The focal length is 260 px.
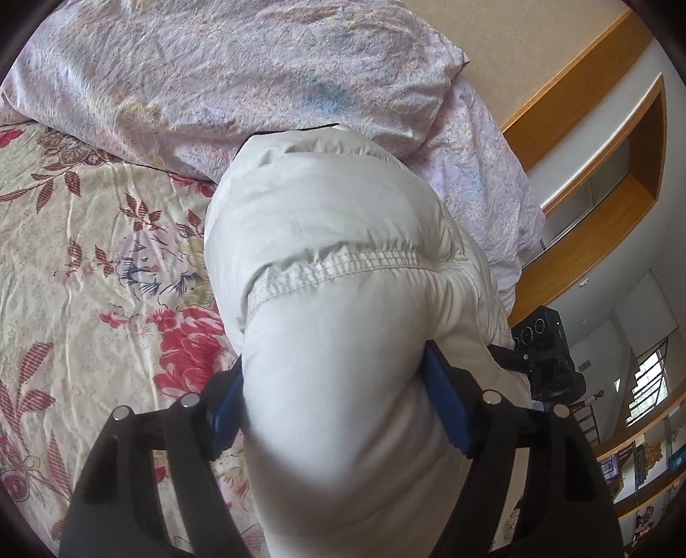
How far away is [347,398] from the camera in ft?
0.293

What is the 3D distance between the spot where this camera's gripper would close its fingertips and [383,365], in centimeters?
3.6

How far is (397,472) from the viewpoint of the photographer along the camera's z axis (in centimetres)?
8.6

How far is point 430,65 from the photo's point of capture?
0.833ft

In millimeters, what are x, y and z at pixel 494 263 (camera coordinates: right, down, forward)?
(307, -33, 468)

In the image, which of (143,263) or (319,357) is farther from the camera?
(143,263)

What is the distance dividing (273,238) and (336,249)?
0.028m

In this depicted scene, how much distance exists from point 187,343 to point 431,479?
162 millimetres

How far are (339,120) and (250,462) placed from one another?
291mm

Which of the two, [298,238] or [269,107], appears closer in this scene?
[298,238]

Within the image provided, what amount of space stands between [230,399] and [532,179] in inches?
31.42

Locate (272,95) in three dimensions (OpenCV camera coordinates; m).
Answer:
(-0.069, -0.184, 0.210)

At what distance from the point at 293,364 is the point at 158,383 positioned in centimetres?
9.9

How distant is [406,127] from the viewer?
0.286 m

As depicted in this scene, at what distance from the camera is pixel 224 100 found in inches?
7.52

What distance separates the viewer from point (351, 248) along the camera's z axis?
0.380ft

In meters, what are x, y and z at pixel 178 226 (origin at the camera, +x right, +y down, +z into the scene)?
(-0.139, -0.045, 0.190)

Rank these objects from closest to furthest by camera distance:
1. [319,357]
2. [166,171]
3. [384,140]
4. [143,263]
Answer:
[319,357] < [143,263] < [166,171] < [384,140]

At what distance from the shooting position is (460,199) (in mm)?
377

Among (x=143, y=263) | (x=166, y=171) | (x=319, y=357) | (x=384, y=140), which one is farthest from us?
(x=384, y=140)

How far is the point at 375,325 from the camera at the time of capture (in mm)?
103

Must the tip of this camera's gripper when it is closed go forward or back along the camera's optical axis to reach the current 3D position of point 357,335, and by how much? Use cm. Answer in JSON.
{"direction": "back", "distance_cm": 3.1}

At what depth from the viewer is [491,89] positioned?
1.184ft

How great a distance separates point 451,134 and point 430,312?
0.322 m

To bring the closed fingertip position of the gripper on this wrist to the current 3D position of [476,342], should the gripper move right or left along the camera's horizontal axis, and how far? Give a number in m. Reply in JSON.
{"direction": "right", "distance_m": 0.081}

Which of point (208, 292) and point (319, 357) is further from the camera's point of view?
point (208, 292)

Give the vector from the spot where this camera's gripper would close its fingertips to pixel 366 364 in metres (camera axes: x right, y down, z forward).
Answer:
(0.010, -0.003, -0.034)
